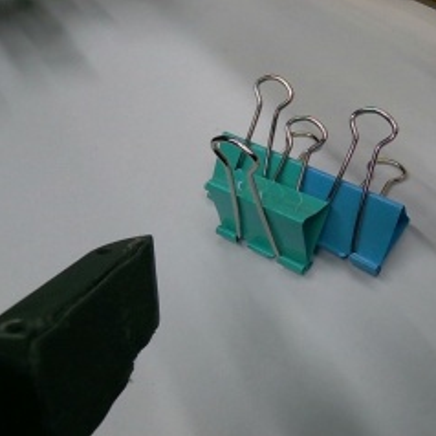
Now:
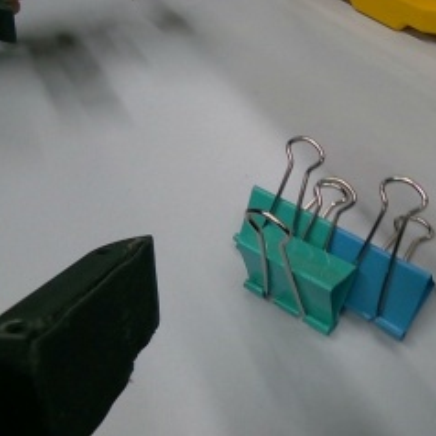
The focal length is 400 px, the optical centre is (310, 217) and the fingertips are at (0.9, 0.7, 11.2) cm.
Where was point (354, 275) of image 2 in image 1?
[327, 212]
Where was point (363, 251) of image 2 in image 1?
[335, 188]
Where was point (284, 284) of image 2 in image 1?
[257, 226]
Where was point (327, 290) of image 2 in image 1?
[298, 222]
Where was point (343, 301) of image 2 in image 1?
[317, 239]
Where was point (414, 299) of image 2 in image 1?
[388, 233]
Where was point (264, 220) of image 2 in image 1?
[235, 157]
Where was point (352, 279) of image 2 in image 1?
[325, 215]
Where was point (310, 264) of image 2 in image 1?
[282, 201]
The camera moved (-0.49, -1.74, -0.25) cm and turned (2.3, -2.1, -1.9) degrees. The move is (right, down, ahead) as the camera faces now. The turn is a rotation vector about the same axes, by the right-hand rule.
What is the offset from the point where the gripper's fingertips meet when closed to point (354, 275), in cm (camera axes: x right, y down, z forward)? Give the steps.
Same point in image 1: (327, 212)
Lens distortion: small
Without the rotation = (327, 212) rotated by (-2.3, 2.1, 1.9) degrees = (342, 229)
Parallax in y = 229 - 275 = -46 px
Pixels from centre = 229 - 217 = 12 px
Depth = (focal length × move down - pixels from centre × move ahead) / parallax = (400 × (-1.74) - 12 × (-0.25)) / (-46) = (-696 - (-3)) / (-46) = -693 / (-46) = 15.1 cm
Right of the camera = (x - centre x) × depth / focal length = (354 - 310) × 15.1 / 400 = 1.7 cm
Down from the camera = (y - centre y) × depth / focal length = (275 - 217) × 15.1 / 400 = 2.2 cm
Offset = (right, down, depth) - fingertips = (1.7, 2.2, 15.1) - (0.9, 0.7, 11.2) = (0.8, 1.5, 3.9) cm
Between the fingers? no
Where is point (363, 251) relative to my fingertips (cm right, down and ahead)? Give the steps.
Same point in image 1: (335, 188)
Lens distortion: small
Without the rotation = (335, 188) rotated by (-2.3, 2.1, 1.9) degrees = (350, 205)
Parallax in y = 205 - 251 = -46 px
Pixels from centre = 205 - 217 = -12 px
Depth = (focal length × move down - pixels from centre × move ahead) / parallax = (400 × (-1.74) - (-12) × (-0.25)) / (-46) = (-696 - 3) / (-46) = -699 / (-46) = 15.2 cm
Right of the camera = (x - centre x) × depth / focal length = (363 - 310) × 15.2 / 400 = 2.0 cm
Down from the camera = (y - centre y) × depth / focal length = (251 - 217) × 15.2 / 400 = 1.3 cm
Offset = (right, down, depth) - fingertips = (2.0, 1.3, 15.2) - (0.9, 0.7, 11.2) = (1.1, 0.6, 4.0) cm
Between the fingers? no
